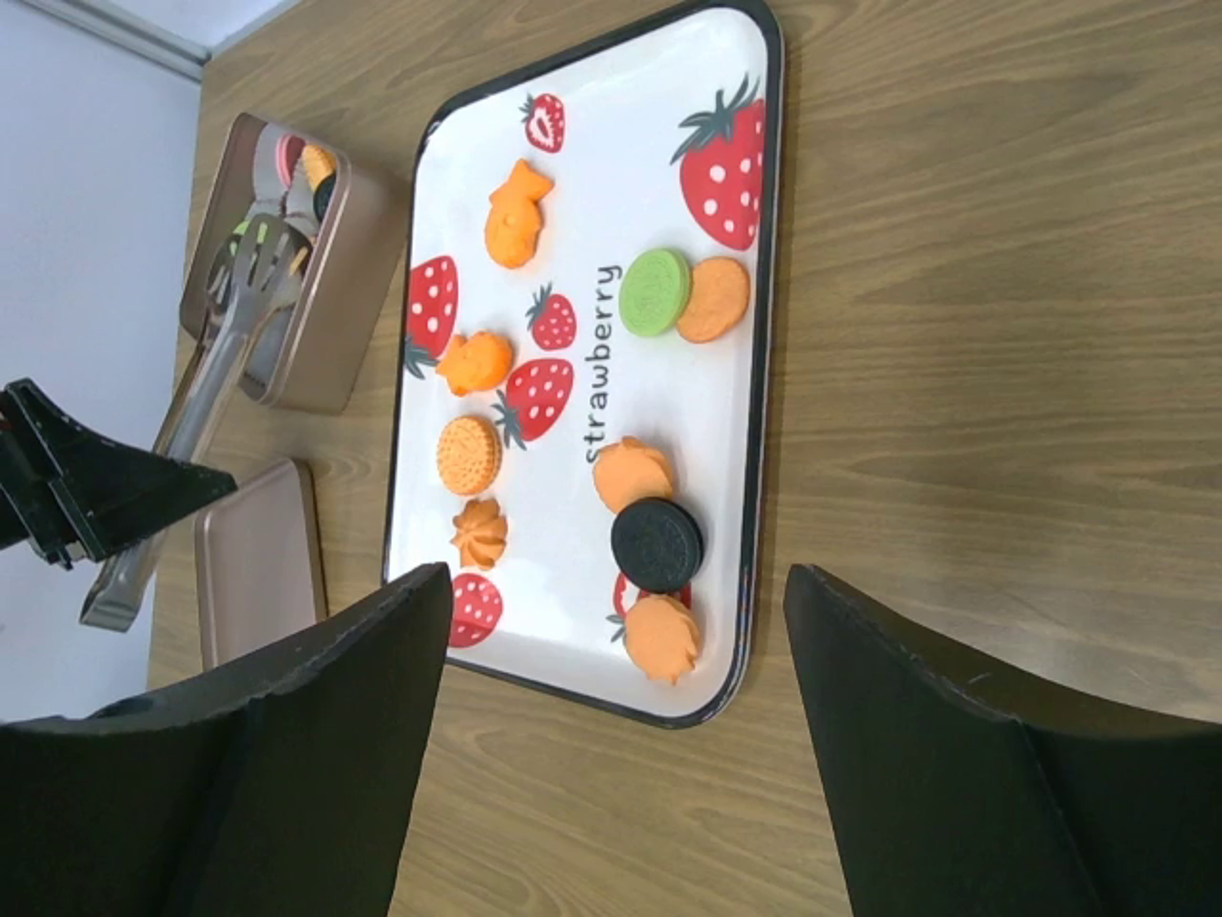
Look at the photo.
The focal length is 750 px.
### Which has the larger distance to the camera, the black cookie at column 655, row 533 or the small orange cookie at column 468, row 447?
the small orange cookie

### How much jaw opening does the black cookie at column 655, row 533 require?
0.045 meters

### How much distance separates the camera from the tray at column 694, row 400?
0.365 meters

